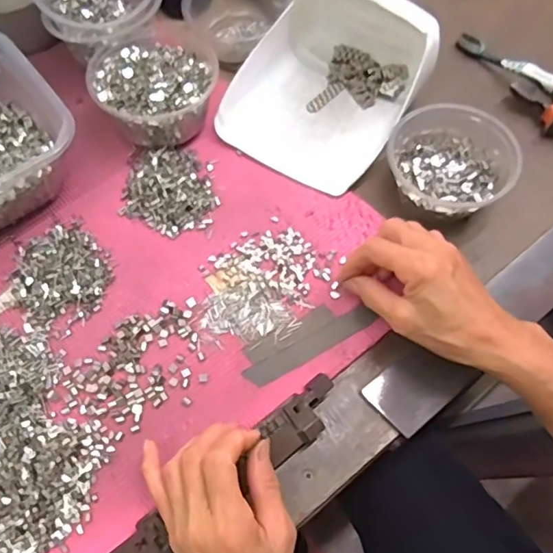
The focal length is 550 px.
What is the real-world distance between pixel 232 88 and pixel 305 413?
30.6 centimetres

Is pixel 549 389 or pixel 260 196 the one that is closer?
pixel 549 389

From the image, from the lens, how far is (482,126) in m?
0.510

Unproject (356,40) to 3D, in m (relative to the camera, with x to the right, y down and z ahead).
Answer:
(0.078, -0.233, 0.579)

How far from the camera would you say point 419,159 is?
0.515 metres

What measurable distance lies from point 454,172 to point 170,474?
14.04 inches

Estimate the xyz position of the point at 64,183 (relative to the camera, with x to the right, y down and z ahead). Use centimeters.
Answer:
(-19.9, -8.7, 50.7)

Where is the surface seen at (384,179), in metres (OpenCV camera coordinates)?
(0.094, -0.085, 0.506)

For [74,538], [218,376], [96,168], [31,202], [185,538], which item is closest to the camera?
[185,538]

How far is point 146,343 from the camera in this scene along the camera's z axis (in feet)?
1.405

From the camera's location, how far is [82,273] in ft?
1.469

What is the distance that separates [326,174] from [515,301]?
19.6cm

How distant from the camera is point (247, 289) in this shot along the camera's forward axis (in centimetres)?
45.6

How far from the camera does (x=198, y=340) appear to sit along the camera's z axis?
1.420 ft

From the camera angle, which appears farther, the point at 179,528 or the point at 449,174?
the point at 449,174

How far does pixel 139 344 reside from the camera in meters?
0.427

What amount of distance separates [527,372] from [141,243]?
1.038 ft

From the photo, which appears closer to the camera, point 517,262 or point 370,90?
point 517,262

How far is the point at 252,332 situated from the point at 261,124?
220 mm

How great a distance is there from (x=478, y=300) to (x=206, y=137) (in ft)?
0.948

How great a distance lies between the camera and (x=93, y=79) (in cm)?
49.8

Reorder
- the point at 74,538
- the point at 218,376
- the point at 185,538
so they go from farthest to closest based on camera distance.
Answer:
the point at 218,376
the point at 74,538
the point at 185,538

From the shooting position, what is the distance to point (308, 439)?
0.398m
